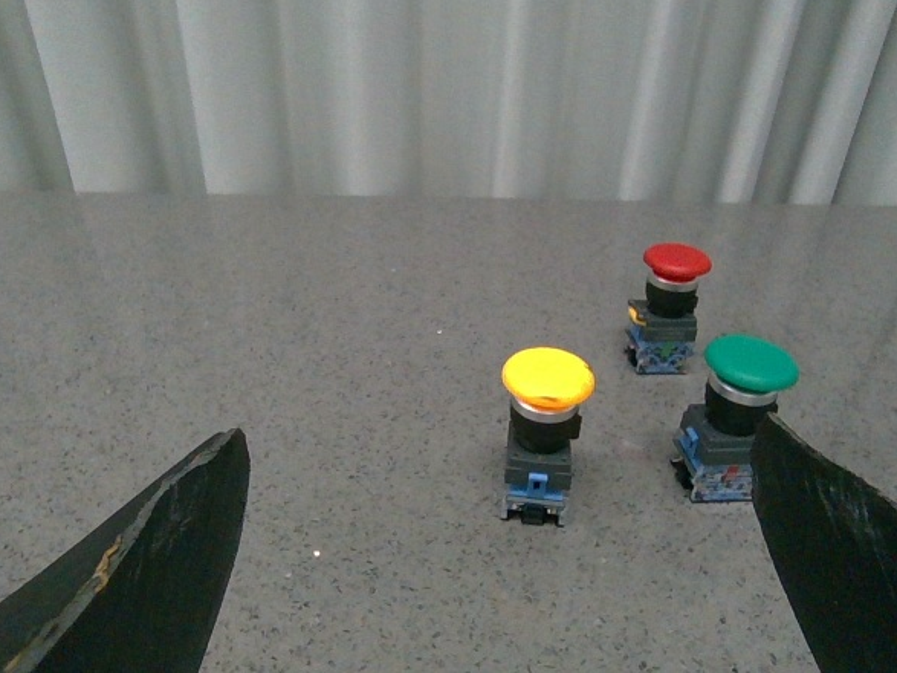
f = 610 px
1. Compute the lateral displacement of the red button at (x=667, y=311) from the center of the fingertips. Report lengths in cm. A rough figure will do.
right 13
2. How far ahead of your fingertips is the green button at (x=738, y=421), counting only the way the gripper faces? Report lengths in cm. A rough figure will do. Number only.
14
3. The yellow button at (x=544, y=429): nearer than 7.9 cm to the end effector's fingertips? True or false?
false
4. Lateral shift needed to align the end effector with the green button at (x=738, y=421)? Report lengths in cm. A rough figure will do.
right 13
5. What is the forward (approach-axis) distance from the jaw tips to the red button at (x=667, y=311)? Report lengths in cm. A rough figure will do. Number only.
24
